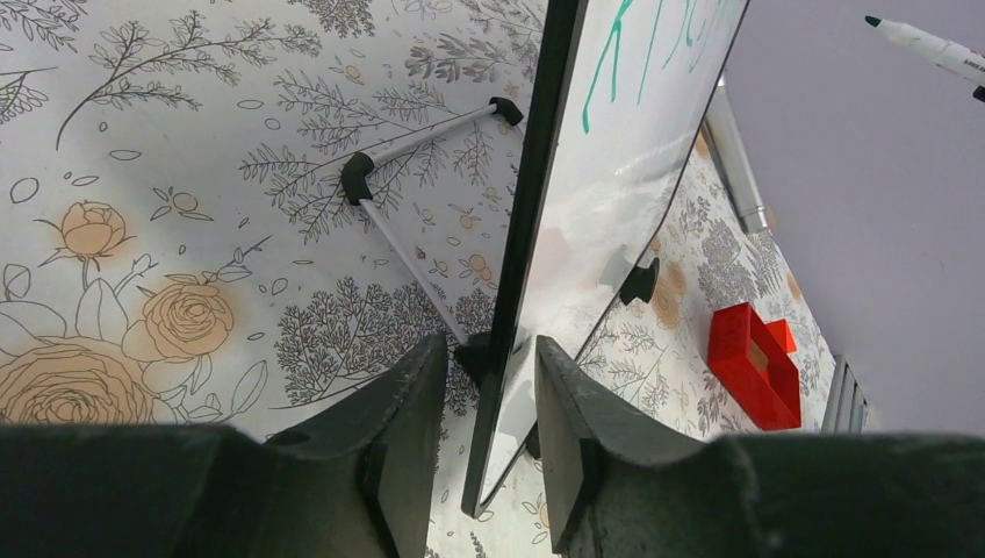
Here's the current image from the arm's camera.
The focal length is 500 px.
Range to the marker located at <942, 51>? Report lengths in cm.
22.2
Estimate how far the marker located at <942, 51> sits to the left or right of the gripper tips. Report lengths in cm.
right: 20.3
